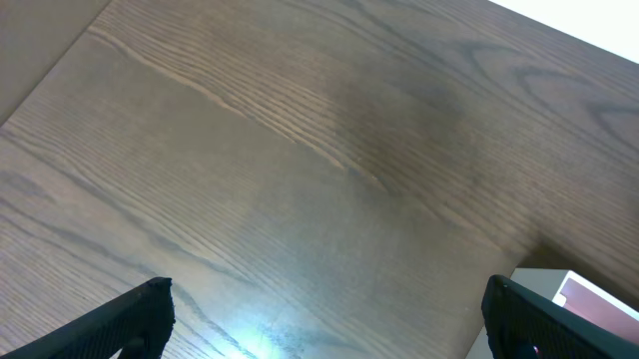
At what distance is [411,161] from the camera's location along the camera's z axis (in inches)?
17.10

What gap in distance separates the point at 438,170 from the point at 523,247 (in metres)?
0.14

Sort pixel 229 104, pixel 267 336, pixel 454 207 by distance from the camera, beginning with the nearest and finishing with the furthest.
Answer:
pixel 267 336
pixel 454 207
pixel 229 104

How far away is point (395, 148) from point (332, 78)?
0.14 m

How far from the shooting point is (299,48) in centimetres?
47.9

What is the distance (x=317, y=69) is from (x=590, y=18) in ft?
1.30

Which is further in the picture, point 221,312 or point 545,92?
point 545,92

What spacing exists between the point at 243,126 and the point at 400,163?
221mm

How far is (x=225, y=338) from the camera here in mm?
381

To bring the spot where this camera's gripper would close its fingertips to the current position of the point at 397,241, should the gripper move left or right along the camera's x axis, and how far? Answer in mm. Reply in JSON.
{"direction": "right", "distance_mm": 97}

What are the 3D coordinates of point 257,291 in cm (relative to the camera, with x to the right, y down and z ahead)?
(-7.9, 13.6, 39.4)

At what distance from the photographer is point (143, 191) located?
425 mm

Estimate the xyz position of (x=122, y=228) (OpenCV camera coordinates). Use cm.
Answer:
(-25.6, 6.3, 41.3)

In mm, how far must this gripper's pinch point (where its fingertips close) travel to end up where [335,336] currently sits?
324

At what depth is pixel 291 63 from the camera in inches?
18.62

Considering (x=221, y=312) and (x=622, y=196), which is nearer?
(x=221, y=312)

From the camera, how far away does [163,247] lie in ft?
1.33

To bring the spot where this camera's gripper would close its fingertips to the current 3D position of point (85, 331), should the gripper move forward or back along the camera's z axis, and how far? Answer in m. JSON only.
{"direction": "back", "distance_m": 0.028}

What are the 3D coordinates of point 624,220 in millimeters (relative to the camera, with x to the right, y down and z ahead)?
(390, 53, 413)

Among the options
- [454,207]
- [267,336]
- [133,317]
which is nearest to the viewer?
[133,317]

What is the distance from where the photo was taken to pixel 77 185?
42.7 centimetres

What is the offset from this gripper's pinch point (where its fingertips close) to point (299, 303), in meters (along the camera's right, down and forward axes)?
(-0.027, 0.116, 0.295)

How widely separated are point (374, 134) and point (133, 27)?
401 mm

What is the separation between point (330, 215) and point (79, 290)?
32.4 centimetres

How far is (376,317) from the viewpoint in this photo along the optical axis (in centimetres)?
38.6

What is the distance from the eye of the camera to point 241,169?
43.3cm

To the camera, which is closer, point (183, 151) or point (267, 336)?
point (267, 336)
